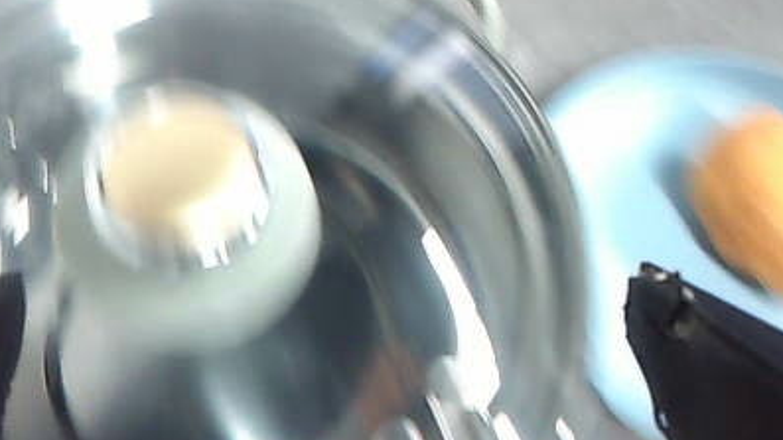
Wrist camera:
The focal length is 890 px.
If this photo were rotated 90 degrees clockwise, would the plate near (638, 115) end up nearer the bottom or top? Bottom
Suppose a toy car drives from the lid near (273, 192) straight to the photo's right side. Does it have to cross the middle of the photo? Yes
